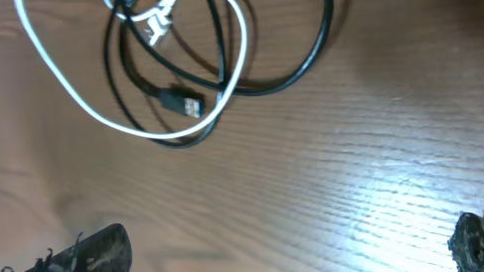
(1) What is the distance between the camera and the plug near [180, 99]? (Unit: centimeters) Reply in plain English.
Solution: The plug near [180, 99] appears at a camera distance of 22.3 centimetres.
(2) Would a 4 centimetres slot accommodate the plug near [180, 99] widthwise? Yes or no?
Solution: Yes
